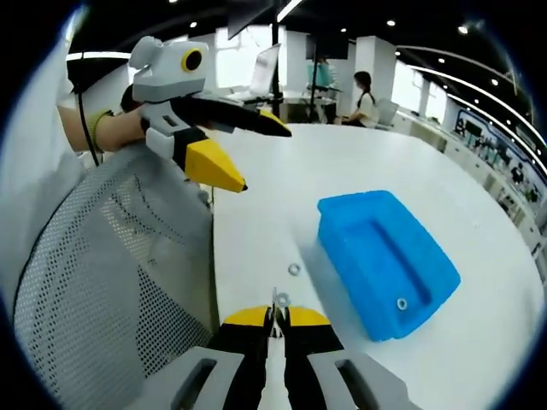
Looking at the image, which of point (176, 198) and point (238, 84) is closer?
point (176, 198)

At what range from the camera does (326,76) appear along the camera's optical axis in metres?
1.288

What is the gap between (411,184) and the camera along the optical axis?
0.348m

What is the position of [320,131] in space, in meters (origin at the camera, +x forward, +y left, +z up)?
(0.596, -0.162, 0.318)

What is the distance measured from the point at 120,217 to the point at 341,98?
15.032 ft

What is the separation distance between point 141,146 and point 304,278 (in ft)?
0.831

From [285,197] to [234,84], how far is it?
3.975m

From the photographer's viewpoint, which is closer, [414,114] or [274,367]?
[274,367]

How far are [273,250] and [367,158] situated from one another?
0.394m

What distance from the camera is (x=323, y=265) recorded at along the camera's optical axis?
20.1 cm

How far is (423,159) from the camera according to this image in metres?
0.513

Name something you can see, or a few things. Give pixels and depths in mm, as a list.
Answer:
- washer (283, 298): 171 mm

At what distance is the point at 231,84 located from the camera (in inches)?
116.87

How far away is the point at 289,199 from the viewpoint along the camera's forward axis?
29.2 cm

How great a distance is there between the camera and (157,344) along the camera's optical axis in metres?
0.112

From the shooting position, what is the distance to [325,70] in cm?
126.4

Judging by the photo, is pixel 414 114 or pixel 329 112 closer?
pixel 329 112

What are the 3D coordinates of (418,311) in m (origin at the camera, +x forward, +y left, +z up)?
(0.135, -0.161, -0.105)
